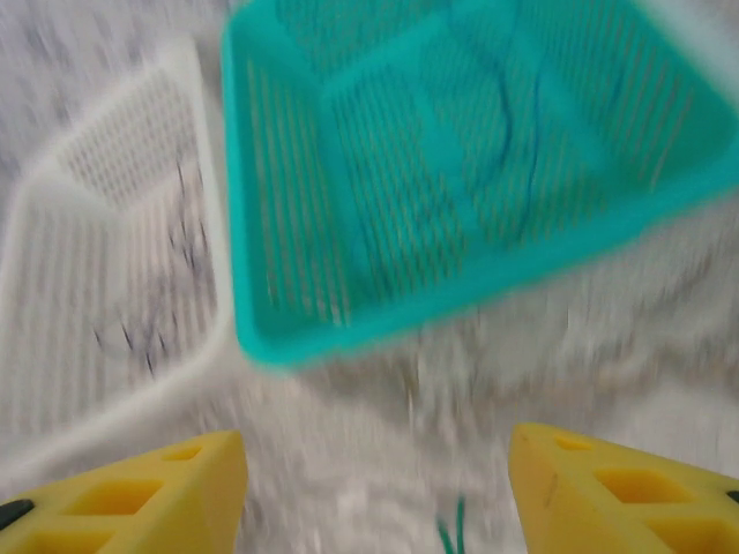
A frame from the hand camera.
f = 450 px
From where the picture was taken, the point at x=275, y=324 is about 26cm away.
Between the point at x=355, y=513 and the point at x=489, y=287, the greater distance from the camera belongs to the point at x=355, y=513.
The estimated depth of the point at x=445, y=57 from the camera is 40cm.
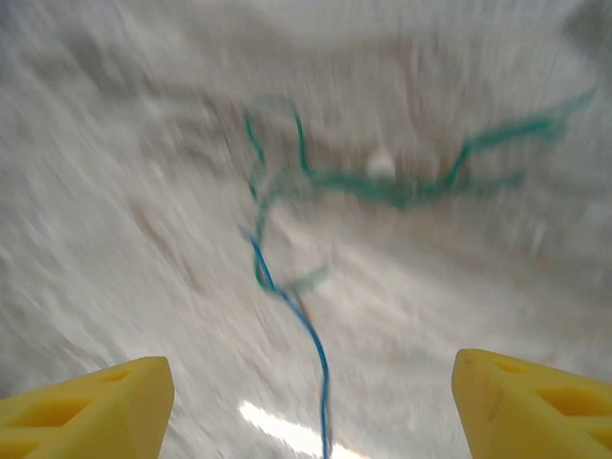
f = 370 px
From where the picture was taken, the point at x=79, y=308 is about 33cm away.
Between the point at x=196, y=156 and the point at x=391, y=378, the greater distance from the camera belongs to the point at x=196, y=156.
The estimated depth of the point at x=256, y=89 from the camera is 31cm.
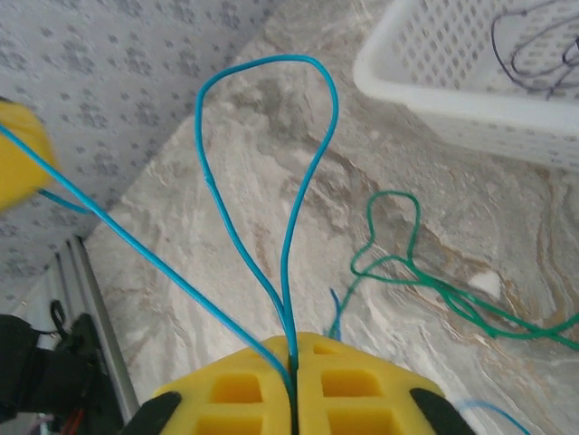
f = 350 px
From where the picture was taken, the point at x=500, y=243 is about 24cm away.
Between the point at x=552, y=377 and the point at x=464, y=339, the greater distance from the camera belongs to the point at x=464, y=339.
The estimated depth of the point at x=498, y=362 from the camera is 21cm.
